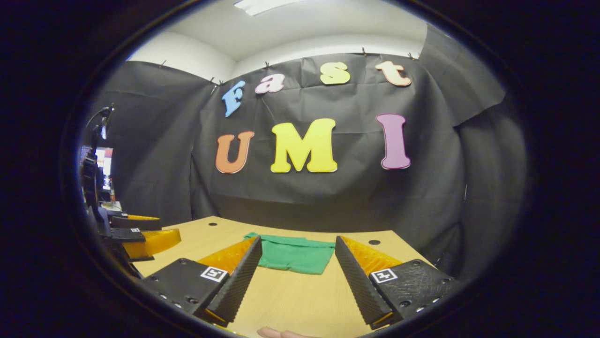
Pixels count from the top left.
the depth at the point at column 400, row 189?
(A) 2424 mm (B) 1231 mm (C) 4774 mm (D) 625 mm
D
How far does the point at column 231, row 93 lie from the point of view of this shot?
(A) 1014 mm (B) 639 mm
A
How far off is the point at column 222, row 180 from whoever took this picture?
(A) 1375 mm (B) 879 mm
B
please estimate depth for the point at column 273, row 220
(A) 3124 mm (B) 810 mm (C) 1591 mm
B
For this image, determine the depth of the point at column 397, row 92.
(A) 329 mm (B) 630 mm
B
Depth to the point at column 312, row 217, please.
(A) 510 mm (B) 759 mm
B
Estimate depth: the point at column 251, row 160.
(A) 1713 mm (B) 863 mm
B
